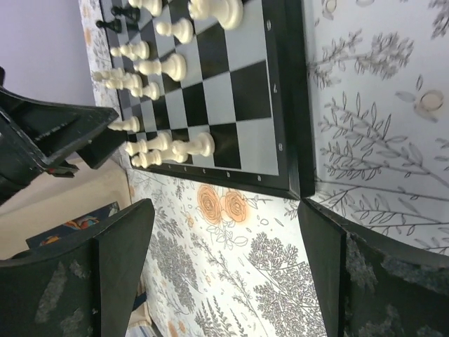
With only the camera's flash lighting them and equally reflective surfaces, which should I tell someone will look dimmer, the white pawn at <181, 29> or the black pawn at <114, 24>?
the black pawn
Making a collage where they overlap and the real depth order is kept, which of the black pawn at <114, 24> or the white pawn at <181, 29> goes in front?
the white pawn
